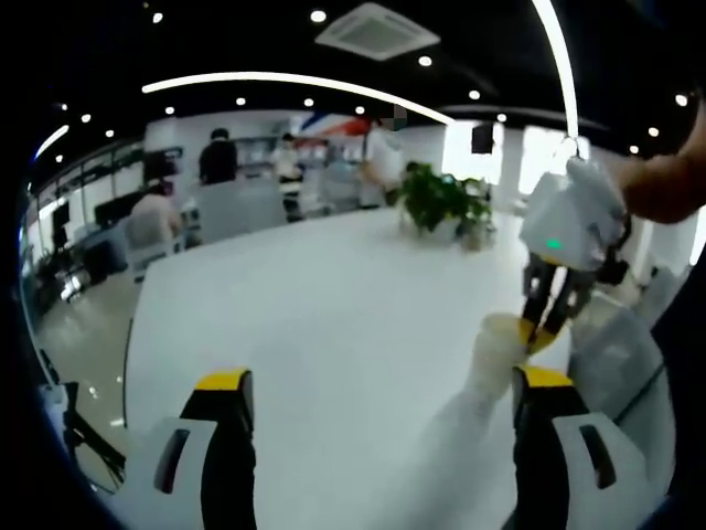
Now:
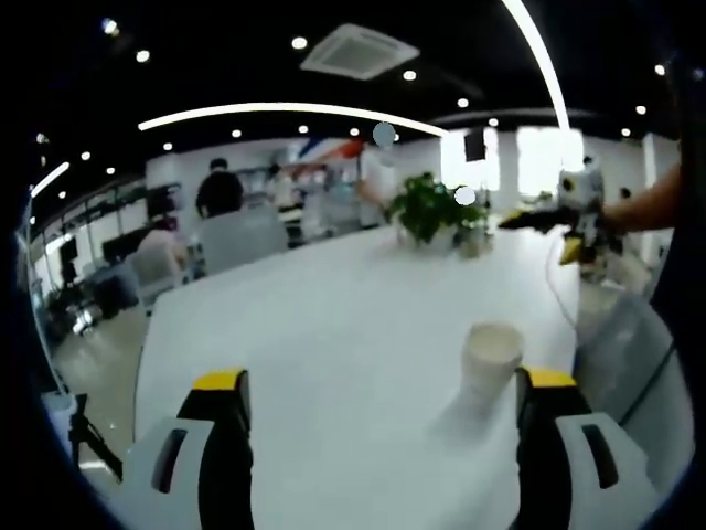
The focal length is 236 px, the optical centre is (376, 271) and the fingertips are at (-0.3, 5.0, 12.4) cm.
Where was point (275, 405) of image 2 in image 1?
[274, 394]
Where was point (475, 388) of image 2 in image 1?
[481, 383]
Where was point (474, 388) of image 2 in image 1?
[480, 384]
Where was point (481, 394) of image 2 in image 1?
[485, 391]
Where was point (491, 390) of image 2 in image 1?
[496, 388]
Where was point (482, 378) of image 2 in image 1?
[488, 374]
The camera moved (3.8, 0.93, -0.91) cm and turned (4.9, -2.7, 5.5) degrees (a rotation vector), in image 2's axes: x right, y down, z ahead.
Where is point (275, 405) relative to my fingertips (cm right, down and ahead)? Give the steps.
Same point in image 1: (274, 394)
Lens distortion: too large to triangulate
Depth by eye ≈ 28.3 cm
Right of the camera ≈ -14.9 cm
Down from the camera ≈ 19.7 cm
From the fingertips = (right, down, depth) - fingertips = (-14.9, 19.7, 28.3) - (-0.3, 5.0, 12.4) = (-14.6, 14.7, 15.9) cm
Between the fingers? no
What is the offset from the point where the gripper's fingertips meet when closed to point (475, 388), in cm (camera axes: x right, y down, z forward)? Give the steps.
Same point in image 1: (481, 383)
Lens distortion: too large to triangulate
Depth by eye ≈ 22.1 cm
Right of the camera ≈ 11.0 cm
Down from the camera ≈ 12.8 cm
From the fingertips = (right, down, depth) - fingertips = (11.0, 12.8, 22.1) - (-0.3, 5.0, 12.4) = (11.3, 7.8, 9.7) cm
Between the fingers? no
